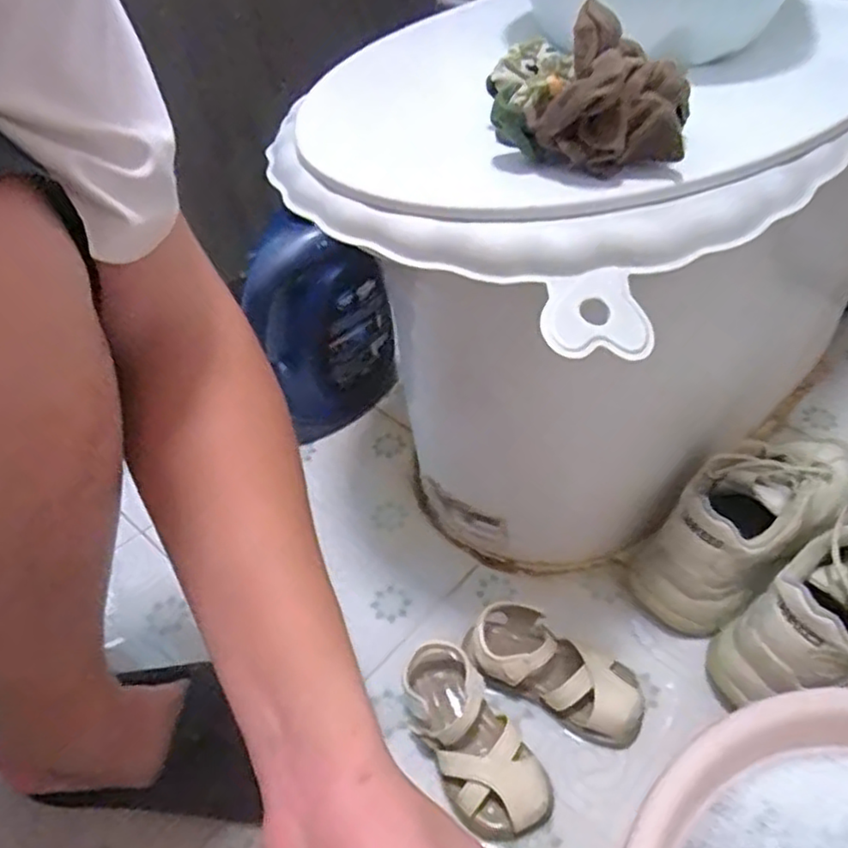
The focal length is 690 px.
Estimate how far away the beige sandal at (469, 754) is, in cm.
54.6
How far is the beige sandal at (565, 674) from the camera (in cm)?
59.5
